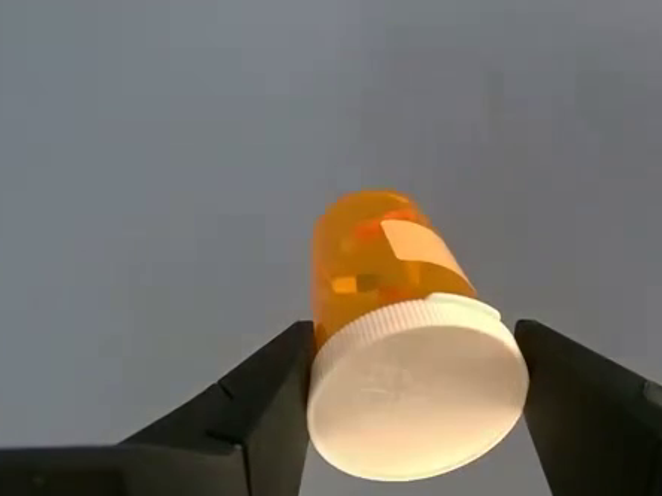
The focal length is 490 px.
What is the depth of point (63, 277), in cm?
18.6
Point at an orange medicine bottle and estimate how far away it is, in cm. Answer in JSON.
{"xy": [419, 370], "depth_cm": 9.0}
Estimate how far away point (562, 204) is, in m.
0.210
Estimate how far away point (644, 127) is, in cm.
21.6
